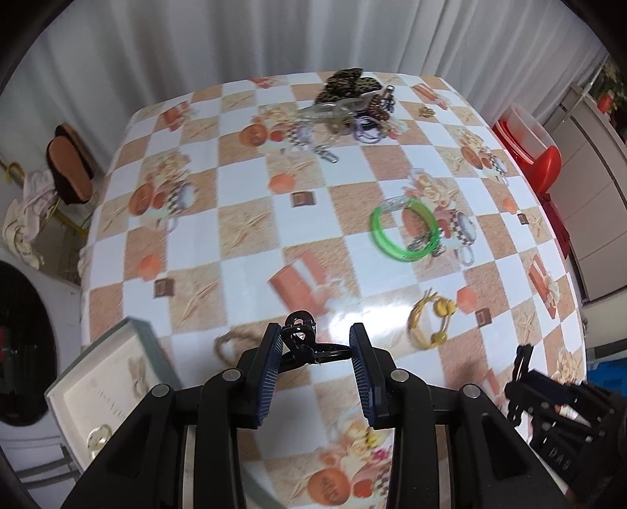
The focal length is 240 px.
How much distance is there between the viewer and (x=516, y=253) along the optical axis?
26.2 centimetres

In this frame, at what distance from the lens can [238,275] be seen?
0.227 metres

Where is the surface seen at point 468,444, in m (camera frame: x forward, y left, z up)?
(0.043, -0.042, -0.049)

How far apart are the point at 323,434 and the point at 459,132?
507 millimetres

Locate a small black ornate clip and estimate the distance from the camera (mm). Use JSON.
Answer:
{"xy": [300, 339], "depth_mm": 120}

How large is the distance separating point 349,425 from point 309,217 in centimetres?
21.3

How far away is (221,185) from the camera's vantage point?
10.34 inches

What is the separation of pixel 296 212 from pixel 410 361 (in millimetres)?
194

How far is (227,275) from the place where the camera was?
22.6 cm

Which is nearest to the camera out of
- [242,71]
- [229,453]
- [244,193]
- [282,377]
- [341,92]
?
[229,453]

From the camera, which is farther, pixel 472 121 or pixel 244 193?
pixel 472 121

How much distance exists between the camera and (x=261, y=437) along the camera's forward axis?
0.177m

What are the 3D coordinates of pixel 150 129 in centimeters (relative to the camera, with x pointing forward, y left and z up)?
(30.0, 29.3, 24.5)

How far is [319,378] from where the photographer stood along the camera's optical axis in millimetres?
200

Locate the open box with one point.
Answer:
[114, 388]

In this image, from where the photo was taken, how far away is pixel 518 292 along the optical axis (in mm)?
241

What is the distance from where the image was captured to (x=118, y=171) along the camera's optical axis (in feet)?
0.864

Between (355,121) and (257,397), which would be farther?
(355,121)

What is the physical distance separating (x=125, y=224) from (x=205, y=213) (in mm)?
118
